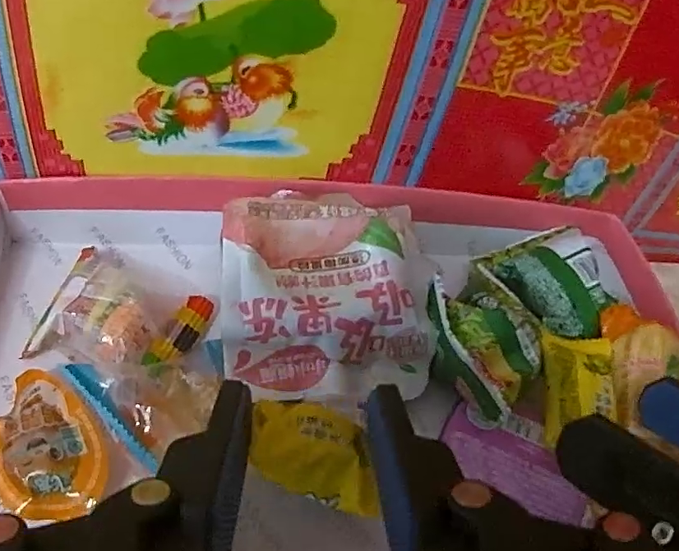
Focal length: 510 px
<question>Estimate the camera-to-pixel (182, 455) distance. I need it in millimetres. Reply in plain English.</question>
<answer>It's roughly 90 millimetres from the lens.</answer>
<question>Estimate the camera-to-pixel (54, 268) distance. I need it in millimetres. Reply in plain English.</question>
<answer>It's roughly 171 millimetres from the lens.</answer>
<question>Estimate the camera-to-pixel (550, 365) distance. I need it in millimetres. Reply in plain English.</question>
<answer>It's roughly 158 millimetres from the lens.</answer>
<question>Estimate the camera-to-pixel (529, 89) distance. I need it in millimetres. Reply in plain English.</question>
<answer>It's roughly 167 millimetres from the lens.</answer>
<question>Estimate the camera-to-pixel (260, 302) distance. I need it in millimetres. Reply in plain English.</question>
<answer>It's roughly 148 millimetres from the lens.</answer>
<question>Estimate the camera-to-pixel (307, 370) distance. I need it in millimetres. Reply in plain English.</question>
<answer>It's roughly 152 millimetres from the lens.</answer>
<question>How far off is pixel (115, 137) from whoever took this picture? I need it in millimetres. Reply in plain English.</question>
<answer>It's 155 millimetres away.</answer>
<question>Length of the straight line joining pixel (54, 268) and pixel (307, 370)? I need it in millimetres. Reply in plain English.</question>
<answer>About 106 millimetres, straight-line.</answer>
